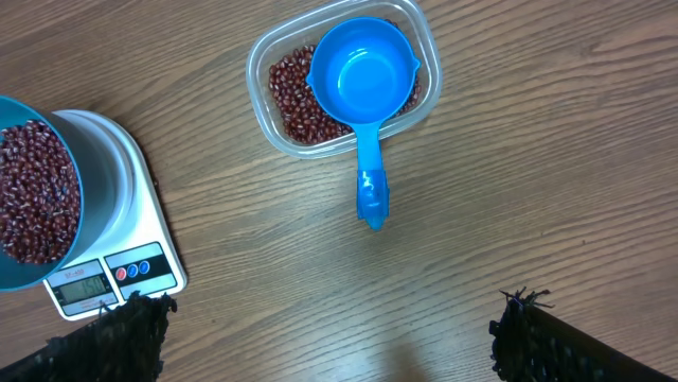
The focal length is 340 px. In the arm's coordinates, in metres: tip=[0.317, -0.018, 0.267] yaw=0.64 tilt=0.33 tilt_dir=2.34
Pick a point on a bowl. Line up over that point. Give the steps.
Bowl: pixel (300, 32)
Where the gripper would land: (349, 197)
Error right in the image ≈ -0.043 m
Error up in the image ≈ 0.149 m
Image right, in the arm's axes = (cos(yaw), sin(yaw)) = (cos(0.64), sin(0.64)) = (0.802, 0.597)
Image up, in the arm's axes = (-sin(yaw), cos(yaw)) = (-0.597, 0.802)
Move = error right · image right + error up · image up = -0.043 · (0.802, 0.597) + 0.149 · (-0.597, 0.802) = (-0.123, 0.094) m
Goal = tip + move = (0.317, -0.018) + (-0.123, 0.094) = (0.194, 0.076) m
Length of the move = √((-0.123)² + 0.094²) = 0.155 m
Lined up before the move (within 0.02 m)? 0.155 ≥ 0.02, so no
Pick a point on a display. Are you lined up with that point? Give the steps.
Display: pixel (86, 288)
Where the gripper would land: (349, 197)
Error right in the image ≈ -0.292 m
Error up in the image ≈ -0.106 m
Image right, in the arm's axes = (cos(yaw), sin(yaw)) = (cos(0.64), sin(0.64)) = (0.802, 0.597)
Image up, in the arm's axes = (-sin(yaw), cos(yaw)) = (-0.597, 0.802)
Move = error right · image right + error up · image up = -0.292 · (0.802, 0.597) + (-0.106) · (-0.597, 0.802) = (-0.171, -0.259) m
Goal = tip + move = (0.317, -0.018) + (-0.171, -0.259) = (0.146, -0.277) m
Length of the move = √((-0.171)² + (-0.259)²) = 0.310 m
Lined up (within 0.02 m)? 0.310 ≥ 0.02, so no
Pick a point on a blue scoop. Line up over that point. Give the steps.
Blue scoop: pixel (366, 63)
Where the gripper would land: (349, 197)
Error right in the image ≈ 0.015 m
Error up in the image ≈ 0.130 m
Image right, in the arm's axes = (cos(yaw), sin(yaw)) = (cos(0.64), sin(0.64)) = (0.802, 0.597)
Image up, in the arm's axes = (-sin(yaw), cos(yaw)) = (-0.597, 0.802)
Move = error right · image right + error up · image up = 0.015 · (0.802, 0.597) + 0.130 · (-0.597, 0.802) = (-0.066, 0.113) m
Goal = tip + move = (0.317, -0.018) + (-0.066, 0.113) = (0.251, 0.095) m
Length of the move = √((-0.066)² + 0.113²) = 0.131 m
Lined up before the move (within 0.02 m)? 0.131 ≥ 0.02, so no
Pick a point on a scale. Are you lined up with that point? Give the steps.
Scale: pixel (128, 263)
Where the gripper would land: (349, 197)
Error right in the image ≈ -0.239 m
Error up in the image ≈ -0.075 m
Image right, in the arm's axes = (cos(yaw), sin(yaw)) = (cos(0.64), sin(0.64)) = (0.802, 0.597)
Image up, in the arm's axes = (-sin(yaw), cos(yaw)) = (-0.597, 0.802)
Move = error right · image right + error up · image up = -0.239 · (0.802, 0.597) + (-0.075) · (-0.597, 0.802) = (-0.147, -0.203) m
Goal = tip + move = (0.317, -0.018) + (-0.147, -0.203) = (0.170, -0.221) m
Length of the move = √((-0.147)² + (-0.203)²) = 0.251 m
Lined up (within 0.02 m)? 0.251 ≥ 0.02, so no
